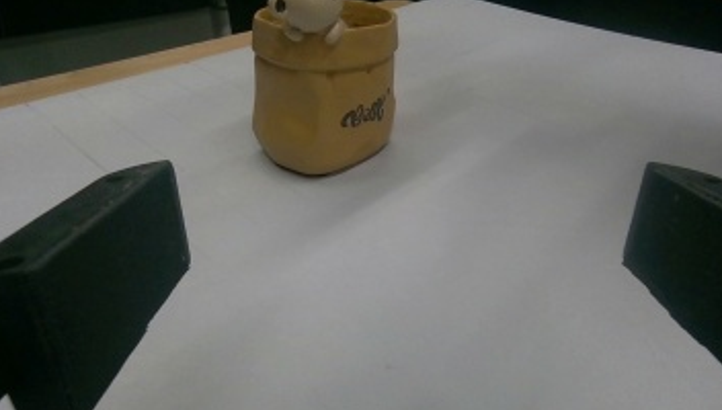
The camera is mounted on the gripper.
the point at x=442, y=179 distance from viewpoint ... 9.9 inches
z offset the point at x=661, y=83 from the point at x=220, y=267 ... 7.3 inches
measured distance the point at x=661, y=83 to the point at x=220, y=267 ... 15.8 inches
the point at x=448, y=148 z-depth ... 11.0 inches
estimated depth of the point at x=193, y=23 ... 66.3 inches
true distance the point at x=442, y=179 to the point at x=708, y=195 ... 7.2 inches
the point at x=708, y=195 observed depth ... 2.7 inches
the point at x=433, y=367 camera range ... 6.1 inches
